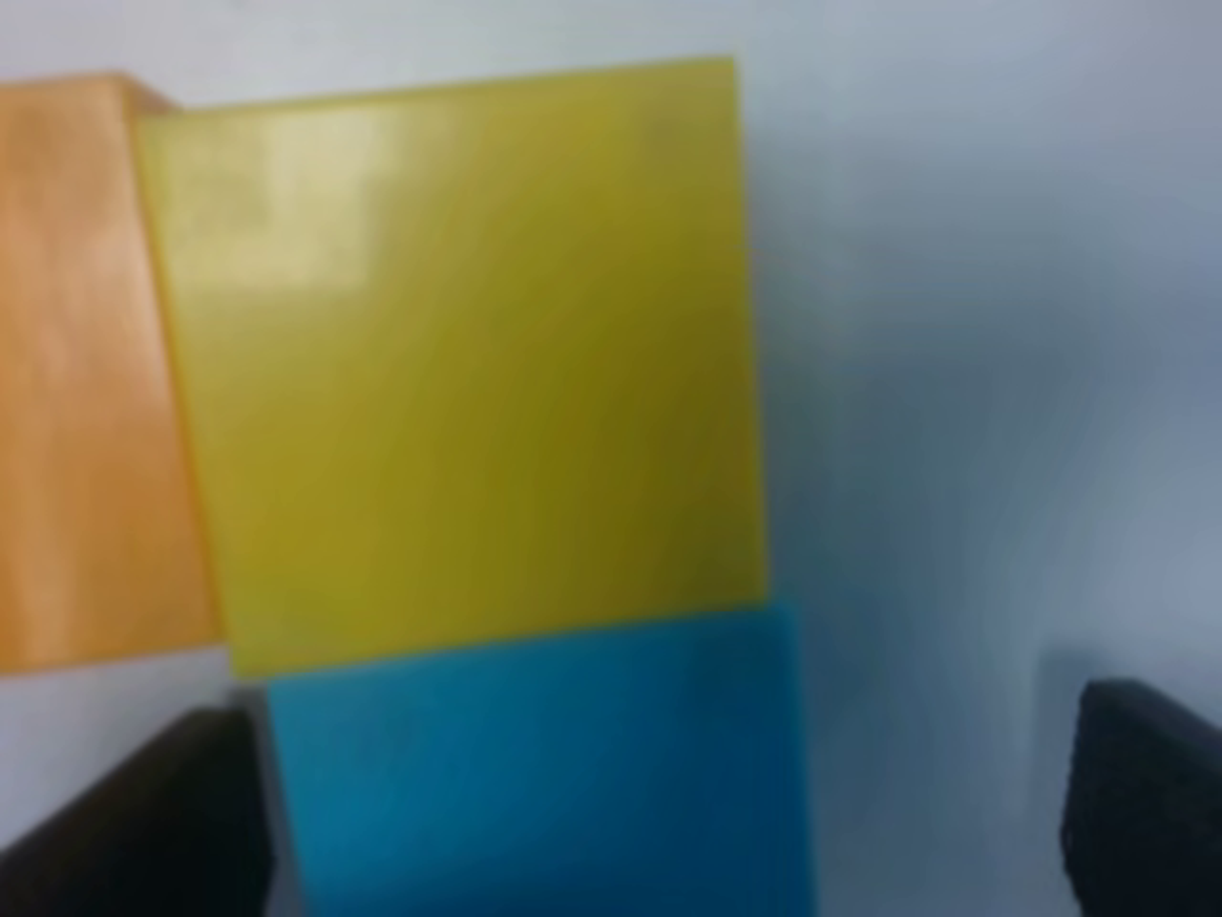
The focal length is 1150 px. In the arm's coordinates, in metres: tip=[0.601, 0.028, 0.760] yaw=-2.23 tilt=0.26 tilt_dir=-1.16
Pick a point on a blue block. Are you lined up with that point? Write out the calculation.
Blue block: at (592, 772)
Spot straight below the gripper: (651, 761)
Error right in the image: about -0.008 m
Error up in the image: about 0.007 m
Image right, in the arm's axes = (cos(yaw), sin(yaw)) = (cos(-2.23), sin(-2.23)) = (-0.612, -0.790)
Image up, in the arm's axes = (-sin(yaw), cos(yaw)) = (0.790, -0.612)
Move = error right * image right + error up * image up = -0.008 * (-0.612, -0.790) + 0.007 * (0.790, -0.612) = (0.010, 0.002) m
New position = tip + move = (0.601, 0.028) + (0.010, 0.002) = (0.611, 0.030) m
Distance to move = sqrt(0.010^2 + 0.002^2) = 0.010 m
Lined up (within 0.02 m)? 0.010 < 0.02, so yes
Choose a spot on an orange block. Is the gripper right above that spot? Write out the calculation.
Orange block: at (107, 449)
Spot straight below the gripper: (651, 761)
Error right in the image: about -0.047 m
Error up in the image: about 0.036 m
Image right, in the arm's axes = (cos(yaw), sin(yaw)) = (cos(-2.23), sin(-2.23)) = (-0.612, -0.790)
Image up, in the arm's axes = (-sin(yaw), cos(yaw)) = (0.790, -0.612)
Move = error right * image right + error up * image up = -0.047 * (-0.612, -0.790) + 0.036 * (0.790, -0.612) = (0.057, 0.015) m
New position = tip + move = (0.601, 0.028) + (0.057, 0.015) = (0.658, 0.043) m
Distance to move = sqrt(0.057^2 + 0.015^2) = 0.059 m
Lined up (within 0.02 m)? 0.059 >= 0.02, so no
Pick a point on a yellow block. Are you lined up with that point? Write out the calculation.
Yellow block: at (461, 316)
Spot straight below the gripper: (651, 761)
Error right in the image: about -0.018 m
Error up in the image: about 0.047 m
Image right, in the arm's axes = (cos(yaw), sin(yaw)) = (cos(-2.23), sin(-2.23)) = (-0.612, -0.790)
Image up, in the arm's axes = (-sin(yaw), cos(yaw)) = (0.790, -0.612)
Move = error right * image right + error up * image up = -0.018 * (-0.612, -0.790) + 0.047 * (0.790, -0.612) = (0.048, -0.015) m
New position = tip + move = (0.601, 0.028) + (0.048, -0.015) = (0.649, 0.013) m
Distance to move = sqrt(0.048^2 + (-0.015)^2) = 0.050 m
Lined up (within 0.02 m)? 0.050 >= 0.02, so no
